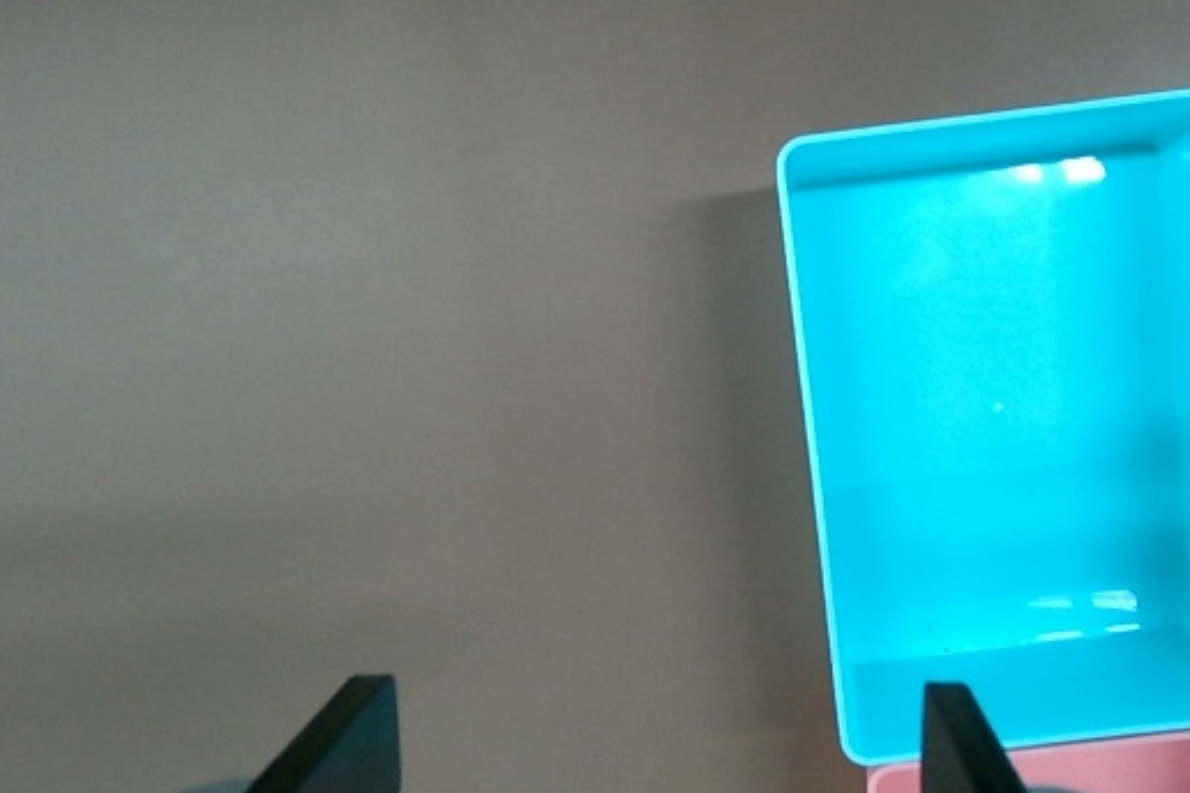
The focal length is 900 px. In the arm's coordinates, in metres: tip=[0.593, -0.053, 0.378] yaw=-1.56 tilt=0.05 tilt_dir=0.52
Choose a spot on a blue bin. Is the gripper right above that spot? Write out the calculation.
Blue bin: at (1041, 291)
Where the gripper would land: (721, 432)
Error right in the picture ≈ 0.190 m
Error up in the picture ≈ 0.084 m
Picture right, in the arm's axes = (cos(yaw), sin(yaw)) = (cos(-1.56), sin(-1.56)) = (0.011, -1.000)
Picture up, in the arm's axes = (-sin(yaw), cos(yaw)) = (1.000, 0.011)
Move = error right × picture right + error up × picture up = 0.190 × (0.011, -1.000) + 0.084 × (1.000, 0.011) = (0.086, -0.189) m
Target = tip + move = (0.593, -0.053) + (0.086, -0.189) = (0.679, -0.242) m
Length of the move = √(0.086² + (-0.189)²) = 0.208 m
Lined up (within 0.02 m)? 0.208 ≥ 0.02, so no
